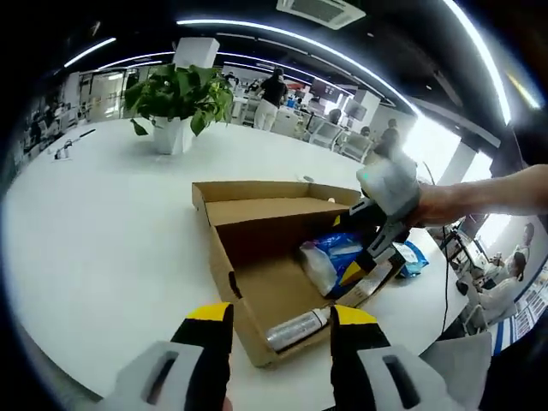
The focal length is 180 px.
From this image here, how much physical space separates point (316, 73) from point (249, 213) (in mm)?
6262

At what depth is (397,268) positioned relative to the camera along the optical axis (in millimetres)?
277

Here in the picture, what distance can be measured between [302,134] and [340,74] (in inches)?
134.44

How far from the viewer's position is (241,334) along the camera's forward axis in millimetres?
170

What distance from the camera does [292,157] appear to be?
74.3 cm

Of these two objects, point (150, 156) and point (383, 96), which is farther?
point (383, 96)

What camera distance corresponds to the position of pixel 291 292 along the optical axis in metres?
0.259

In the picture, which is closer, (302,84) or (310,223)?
(310,223)

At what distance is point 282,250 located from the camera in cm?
30.6

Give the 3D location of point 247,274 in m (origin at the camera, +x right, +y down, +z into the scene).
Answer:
(-0.052, 0.078, 0.259)

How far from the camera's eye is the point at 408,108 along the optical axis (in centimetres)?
337.0

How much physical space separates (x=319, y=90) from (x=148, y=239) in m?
3.372

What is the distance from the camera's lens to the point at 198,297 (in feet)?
0.683

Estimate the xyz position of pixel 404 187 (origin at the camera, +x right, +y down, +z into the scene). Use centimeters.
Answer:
(14.9, -4.3, 18.0)

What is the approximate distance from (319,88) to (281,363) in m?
3.467

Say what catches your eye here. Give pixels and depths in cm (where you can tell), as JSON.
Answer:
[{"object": "white table", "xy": [111, 231]}, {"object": "pack", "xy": [336, 262], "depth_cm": 26.9}, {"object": "silver can", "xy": [298, 326], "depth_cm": 19.1}]

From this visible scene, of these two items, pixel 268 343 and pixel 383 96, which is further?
pixel 383 96

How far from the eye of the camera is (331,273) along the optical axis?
0.267 meters
